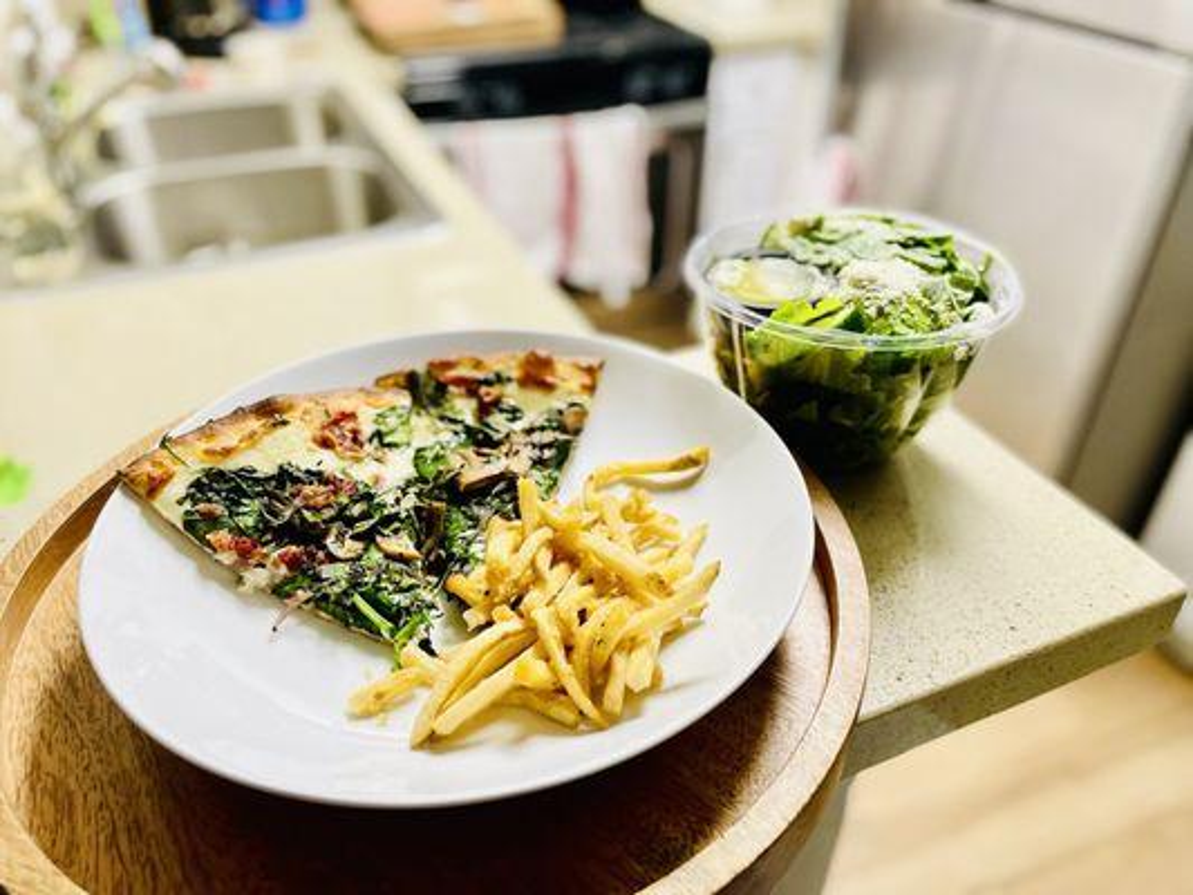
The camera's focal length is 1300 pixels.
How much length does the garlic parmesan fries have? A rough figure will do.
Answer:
about 16 centimeters
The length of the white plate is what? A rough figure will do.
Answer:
about 26 centimeters
